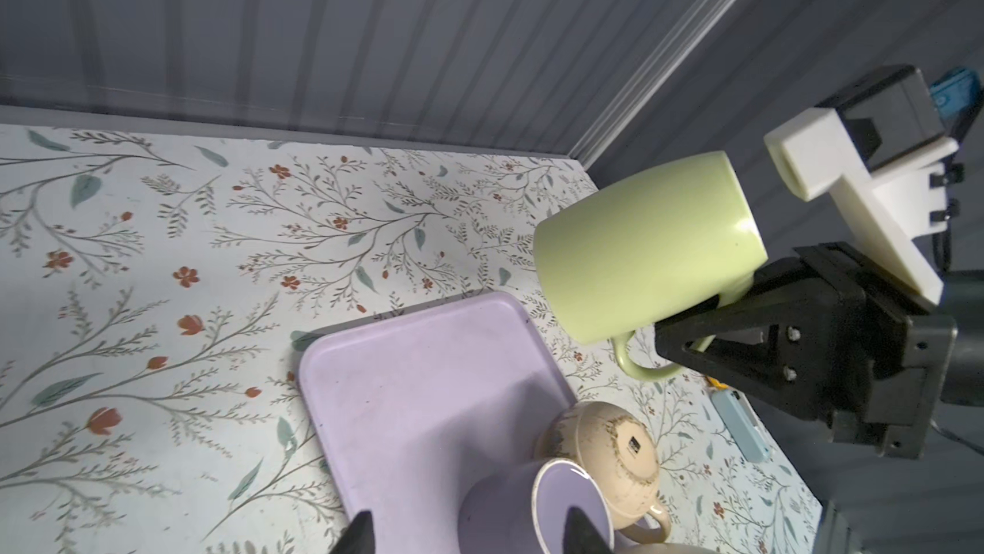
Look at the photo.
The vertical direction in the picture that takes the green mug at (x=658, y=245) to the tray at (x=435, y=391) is down.
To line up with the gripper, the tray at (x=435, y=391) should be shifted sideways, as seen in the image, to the right.
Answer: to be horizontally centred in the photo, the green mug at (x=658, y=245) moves left.
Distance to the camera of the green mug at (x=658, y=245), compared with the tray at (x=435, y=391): closer.
